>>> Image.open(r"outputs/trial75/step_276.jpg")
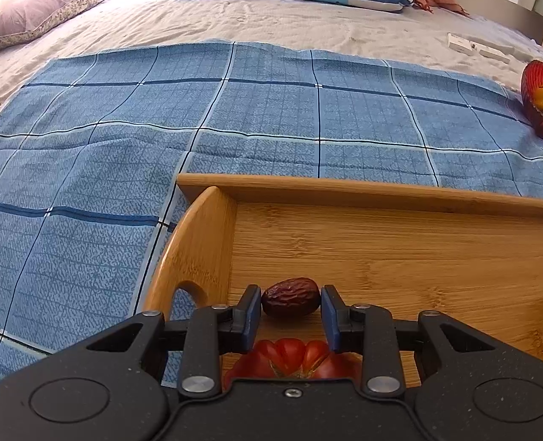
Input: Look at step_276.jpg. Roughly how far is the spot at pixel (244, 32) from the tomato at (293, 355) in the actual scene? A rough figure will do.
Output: about 544 mm
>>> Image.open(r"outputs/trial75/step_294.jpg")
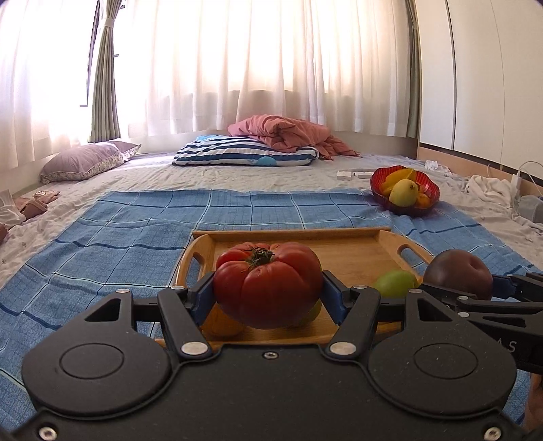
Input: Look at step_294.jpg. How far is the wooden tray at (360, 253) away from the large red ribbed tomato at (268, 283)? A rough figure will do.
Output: about 325 mm
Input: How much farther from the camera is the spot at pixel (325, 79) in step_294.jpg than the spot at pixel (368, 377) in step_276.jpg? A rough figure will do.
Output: 1485 mm
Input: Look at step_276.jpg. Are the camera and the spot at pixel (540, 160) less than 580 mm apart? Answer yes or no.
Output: yes
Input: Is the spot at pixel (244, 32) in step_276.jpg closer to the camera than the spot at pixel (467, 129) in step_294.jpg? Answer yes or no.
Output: yes
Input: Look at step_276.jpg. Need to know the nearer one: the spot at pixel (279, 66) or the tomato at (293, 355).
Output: the tomato at (293, 355)
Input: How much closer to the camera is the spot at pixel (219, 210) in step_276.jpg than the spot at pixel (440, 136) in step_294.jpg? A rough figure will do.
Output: 1113 mm
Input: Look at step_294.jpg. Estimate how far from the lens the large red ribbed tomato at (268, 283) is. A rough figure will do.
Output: about 119 mm
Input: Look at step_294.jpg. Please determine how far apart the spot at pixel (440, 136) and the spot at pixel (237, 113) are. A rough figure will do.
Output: about 1356 mm
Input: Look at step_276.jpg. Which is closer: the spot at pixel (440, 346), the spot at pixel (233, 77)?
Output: the spot at pixel (440, 346)
